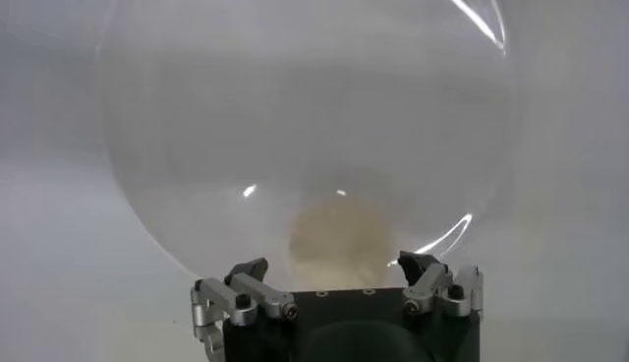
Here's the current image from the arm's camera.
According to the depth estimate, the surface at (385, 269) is 28.2cm from the camera.
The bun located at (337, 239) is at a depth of 27.5cm.
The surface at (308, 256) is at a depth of 27.4cm.
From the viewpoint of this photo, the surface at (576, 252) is 30.6cm away.
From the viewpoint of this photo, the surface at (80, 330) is 26.2cm away.
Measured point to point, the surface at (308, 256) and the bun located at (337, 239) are 2.9cm apart.
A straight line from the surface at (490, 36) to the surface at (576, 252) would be 21.8cm long.
